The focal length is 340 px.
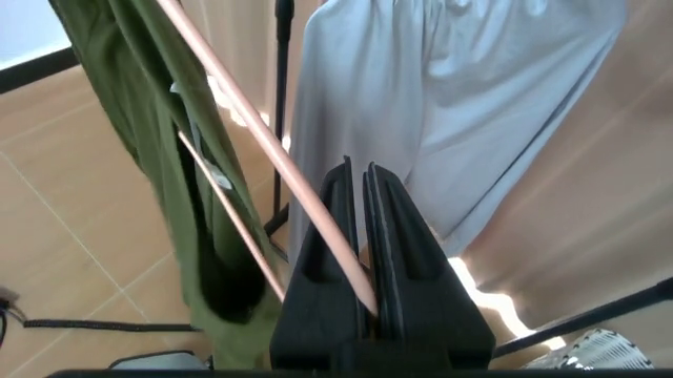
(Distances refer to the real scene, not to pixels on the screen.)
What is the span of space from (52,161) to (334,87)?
1.37 metres

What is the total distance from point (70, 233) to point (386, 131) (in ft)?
3.95

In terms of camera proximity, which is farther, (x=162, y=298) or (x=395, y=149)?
(x=162, y=298)

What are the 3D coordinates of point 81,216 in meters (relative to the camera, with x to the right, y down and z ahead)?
(-0.896, 0.087, 1.187)

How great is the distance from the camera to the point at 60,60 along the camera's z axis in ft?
4.83

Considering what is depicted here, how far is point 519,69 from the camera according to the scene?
450mm

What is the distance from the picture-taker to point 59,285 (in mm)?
1069

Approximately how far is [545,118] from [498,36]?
0.750 ft

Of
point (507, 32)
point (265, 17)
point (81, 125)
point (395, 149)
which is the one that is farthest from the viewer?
point (81, 125)

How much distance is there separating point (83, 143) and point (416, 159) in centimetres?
136.4

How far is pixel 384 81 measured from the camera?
41.5cm

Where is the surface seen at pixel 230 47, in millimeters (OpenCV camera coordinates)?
(-367, -504, 1185)

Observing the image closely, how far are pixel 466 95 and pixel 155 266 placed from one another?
1098 mm

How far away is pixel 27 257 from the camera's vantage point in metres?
1.10

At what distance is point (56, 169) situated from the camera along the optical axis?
1261 mm

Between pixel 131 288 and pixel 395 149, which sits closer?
pixel 395 149

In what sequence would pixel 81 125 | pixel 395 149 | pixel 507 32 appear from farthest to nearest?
pixel 81 125 → pixel 395 149 → pixel 507 32

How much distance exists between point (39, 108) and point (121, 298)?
3.018ft

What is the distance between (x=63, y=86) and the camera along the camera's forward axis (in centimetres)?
144.7

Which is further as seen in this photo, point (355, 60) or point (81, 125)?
point (81, 125)

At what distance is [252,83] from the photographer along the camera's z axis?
4.113ft

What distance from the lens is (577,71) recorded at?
0.47 meters

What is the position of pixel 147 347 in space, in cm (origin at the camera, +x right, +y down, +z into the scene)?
(-56.5, 46.6, 101.6)
